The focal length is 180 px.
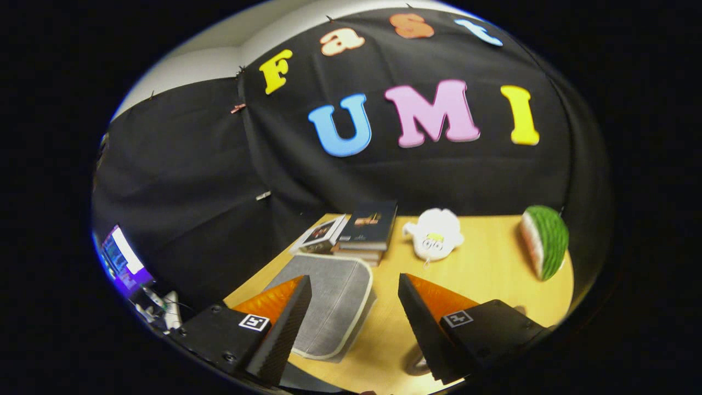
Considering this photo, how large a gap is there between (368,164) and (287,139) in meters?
0.510

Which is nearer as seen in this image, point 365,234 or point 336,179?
point 365,234

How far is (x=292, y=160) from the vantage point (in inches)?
38.73

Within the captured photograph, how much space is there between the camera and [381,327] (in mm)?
338

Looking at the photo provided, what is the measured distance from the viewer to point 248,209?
3.363 ft

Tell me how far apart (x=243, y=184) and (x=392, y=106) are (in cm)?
101.4

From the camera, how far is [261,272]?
2.145 ft

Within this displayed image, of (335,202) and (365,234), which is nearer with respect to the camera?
(365,234)

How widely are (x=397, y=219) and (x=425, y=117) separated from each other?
539 millimetres

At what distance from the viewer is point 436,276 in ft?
1.460

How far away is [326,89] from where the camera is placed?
2.360ft

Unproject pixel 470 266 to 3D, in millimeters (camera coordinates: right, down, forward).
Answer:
(341, 211, 428)

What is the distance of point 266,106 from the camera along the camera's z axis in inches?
35.09

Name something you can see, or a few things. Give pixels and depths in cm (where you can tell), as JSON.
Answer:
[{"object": "lit screen", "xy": [123, 258]}, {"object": "watermelon-slice toy", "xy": [544, 241]}, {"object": "white plush toy", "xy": [436, 233], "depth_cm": 49.2}, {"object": "grey fabric storage box", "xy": [329, 304], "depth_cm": 27.5}, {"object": "wooden table", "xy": [482, 263], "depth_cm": 41.4}]

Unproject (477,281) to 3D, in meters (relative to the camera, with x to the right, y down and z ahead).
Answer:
(0.335, 0.242, 0.366)

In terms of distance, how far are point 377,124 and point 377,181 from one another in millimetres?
326

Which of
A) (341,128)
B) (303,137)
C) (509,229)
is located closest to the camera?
(509,229)

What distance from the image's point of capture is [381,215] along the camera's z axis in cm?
64.9
